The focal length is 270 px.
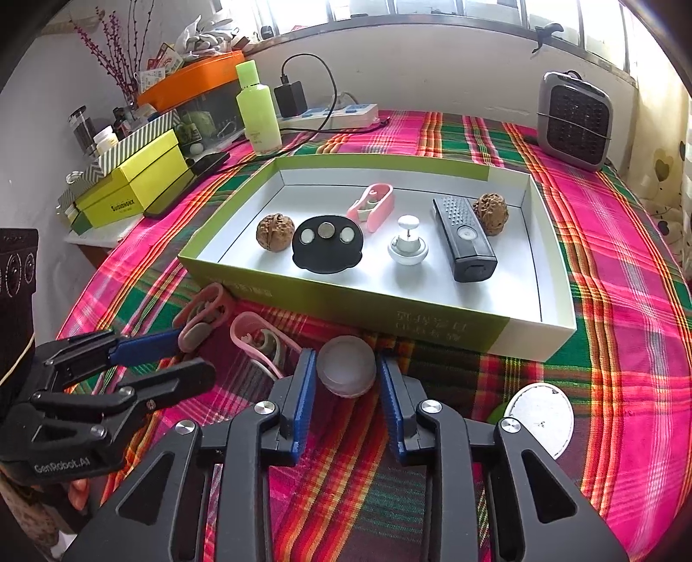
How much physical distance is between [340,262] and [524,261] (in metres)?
0.13

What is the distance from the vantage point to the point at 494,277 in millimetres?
150

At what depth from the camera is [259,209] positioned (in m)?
0.24

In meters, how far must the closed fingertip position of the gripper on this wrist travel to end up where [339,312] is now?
0.03

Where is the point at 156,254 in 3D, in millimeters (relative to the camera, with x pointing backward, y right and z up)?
(-243, -209, 40)

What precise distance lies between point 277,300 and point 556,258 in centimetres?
16.6

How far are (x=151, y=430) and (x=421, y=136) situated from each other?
1.406 ft

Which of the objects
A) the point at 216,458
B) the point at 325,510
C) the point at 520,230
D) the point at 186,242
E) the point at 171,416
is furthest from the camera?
the point at 186,242

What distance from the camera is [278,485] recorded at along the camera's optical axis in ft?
0.32

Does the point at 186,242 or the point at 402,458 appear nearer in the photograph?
the point at 402,458

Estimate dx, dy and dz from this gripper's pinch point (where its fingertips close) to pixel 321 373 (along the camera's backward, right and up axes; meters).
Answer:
(0.012, -0.011, -0.002)

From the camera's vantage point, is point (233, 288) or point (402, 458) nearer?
point (402, 458)

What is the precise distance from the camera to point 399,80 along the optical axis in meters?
0.43

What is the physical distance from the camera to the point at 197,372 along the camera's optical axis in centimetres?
11.2

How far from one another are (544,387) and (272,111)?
0.42 meters

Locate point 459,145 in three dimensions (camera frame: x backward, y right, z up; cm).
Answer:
(-28.6, 15.1, 19.0)

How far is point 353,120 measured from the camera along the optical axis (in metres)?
0.36

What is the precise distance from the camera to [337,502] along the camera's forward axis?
3.59 inches

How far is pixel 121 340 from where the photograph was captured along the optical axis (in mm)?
122

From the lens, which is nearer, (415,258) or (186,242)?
(415,258)

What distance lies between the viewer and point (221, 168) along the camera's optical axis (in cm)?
35.9

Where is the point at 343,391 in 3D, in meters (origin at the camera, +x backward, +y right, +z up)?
(-0.113, 0.000, -0.045)

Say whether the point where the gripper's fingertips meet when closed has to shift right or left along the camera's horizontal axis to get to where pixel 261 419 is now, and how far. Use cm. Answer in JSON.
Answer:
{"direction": "left", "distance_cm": 2.6}

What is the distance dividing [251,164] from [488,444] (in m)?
0.40

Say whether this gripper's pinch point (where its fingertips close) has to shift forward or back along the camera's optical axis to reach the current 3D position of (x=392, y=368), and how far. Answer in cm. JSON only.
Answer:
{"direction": "back", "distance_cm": 2.8}

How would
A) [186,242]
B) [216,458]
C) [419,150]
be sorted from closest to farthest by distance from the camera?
[216,458]
[186,242]
[419,150]

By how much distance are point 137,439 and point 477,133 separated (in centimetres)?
51.3
